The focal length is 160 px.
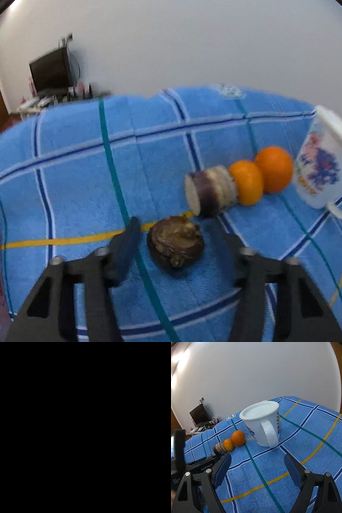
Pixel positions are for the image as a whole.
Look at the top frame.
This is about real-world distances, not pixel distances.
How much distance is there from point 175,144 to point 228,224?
0.282 ft

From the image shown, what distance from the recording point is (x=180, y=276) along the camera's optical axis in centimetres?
9.7

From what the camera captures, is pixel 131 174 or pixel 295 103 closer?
pixel 131 174

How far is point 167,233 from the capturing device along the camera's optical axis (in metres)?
0.10

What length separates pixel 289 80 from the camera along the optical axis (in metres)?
0.67

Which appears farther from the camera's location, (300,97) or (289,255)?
(300,97)

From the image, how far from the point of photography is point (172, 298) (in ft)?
0.28

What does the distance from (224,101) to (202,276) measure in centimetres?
17.6

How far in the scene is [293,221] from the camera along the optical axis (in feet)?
0.41

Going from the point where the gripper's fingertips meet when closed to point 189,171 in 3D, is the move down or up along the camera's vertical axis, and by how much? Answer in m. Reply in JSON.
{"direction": "up", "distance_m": 0.042}

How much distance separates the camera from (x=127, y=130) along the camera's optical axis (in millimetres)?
142

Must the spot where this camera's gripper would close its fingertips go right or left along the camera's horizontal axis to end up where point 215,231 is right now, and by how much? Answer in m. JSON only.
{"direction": "right", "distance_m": 0.027}

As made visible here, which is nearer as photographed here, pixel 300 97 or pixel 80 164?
pixel 80 164

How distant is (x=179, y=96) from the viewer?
16.1 centimetres

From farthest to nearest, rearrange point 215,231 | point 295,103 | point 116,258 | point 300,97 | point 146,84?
point 146,84 > point 300,97 > point 295,103 > point 215,231 > point 116,258

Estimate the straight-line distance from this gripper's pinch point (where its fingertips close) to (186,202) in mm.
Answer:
22

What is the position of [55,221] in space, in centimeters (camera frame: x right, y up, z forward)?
(-10.7, -4.5, 11.6)

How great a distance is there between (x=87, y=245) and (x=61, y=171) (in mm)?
71

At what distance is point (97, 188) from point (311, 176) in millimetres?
219

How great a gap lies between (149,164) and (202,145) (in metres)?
0.05

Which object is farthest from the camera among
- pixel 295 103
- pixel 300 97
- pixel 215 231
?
pixel 300 97

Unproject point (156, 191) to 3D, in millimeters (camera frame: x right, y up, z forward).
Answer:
(-13, -18, 141)

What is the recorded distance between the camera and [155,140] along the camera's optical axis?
0.14 m

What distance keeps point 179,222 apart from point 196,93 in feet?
0.46

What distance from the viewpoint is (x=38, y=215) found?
4.52 inches

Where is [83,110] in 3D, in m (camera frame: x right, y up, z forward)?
(-0.089, 0.062, 0.139)

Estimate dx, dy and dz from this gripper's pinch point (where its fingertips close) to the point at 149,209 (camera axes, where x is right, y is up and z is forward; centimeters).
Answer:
(-2.1, 0.9, 0.5)
